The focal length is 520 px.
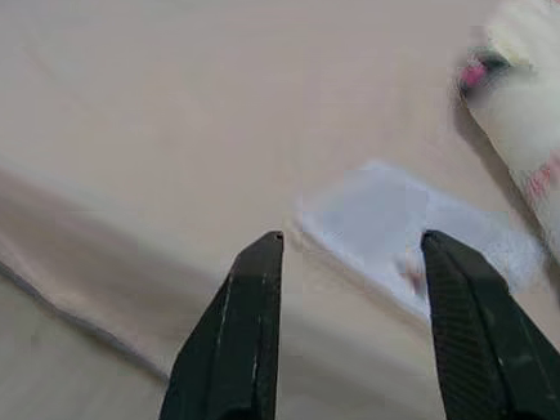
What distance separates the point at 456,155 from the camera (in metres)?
0.559

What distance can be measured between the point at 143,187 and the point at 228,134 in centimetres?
11.8

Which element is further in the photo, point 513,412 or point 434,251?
point 434,251

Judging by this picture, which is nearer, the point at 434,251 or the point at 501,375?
the point at 501,375

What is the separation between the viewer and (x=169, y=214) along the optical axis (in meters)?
0.549

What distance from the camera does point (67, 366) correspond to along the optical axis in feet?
2.972

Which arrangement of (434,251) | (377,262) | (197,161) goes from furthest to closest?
(197,161) > (377,262) > (434,251)

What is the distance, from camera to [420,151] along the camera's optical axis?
1.869 ft

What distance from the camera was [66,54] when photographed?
787mm

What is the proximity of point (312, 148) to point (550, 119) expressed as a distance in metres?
0.251

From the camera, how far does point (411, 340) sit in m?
0.422

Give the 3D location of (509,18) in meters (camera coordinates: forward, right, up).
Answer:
(0.633, 0.289, 0.241)

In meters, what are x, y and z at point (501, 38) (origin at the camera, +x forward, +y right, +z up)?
(0.603, 0.266, 0.206)

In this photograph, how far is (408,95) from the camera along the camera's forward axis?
2.094ft

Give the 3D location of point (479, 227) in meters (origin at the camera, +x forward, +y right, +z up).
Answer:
(0.483, 0.188, -0.016)

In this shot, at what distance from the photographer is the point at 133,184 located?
0.583 m

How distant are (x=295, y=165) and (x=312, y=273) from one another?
0.480ft

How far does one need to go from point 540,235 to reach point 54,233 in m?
0.526

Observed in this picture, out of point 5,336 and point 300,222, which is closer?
point 300,222

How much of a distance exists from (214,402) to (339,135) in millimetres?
549

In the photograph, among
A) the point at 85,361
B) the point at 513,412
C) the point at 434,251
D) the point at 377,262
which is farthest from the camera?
the point at 85,361

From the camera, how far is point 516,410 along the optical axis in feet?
0.220

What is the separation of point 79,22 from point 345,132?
50.9 cm
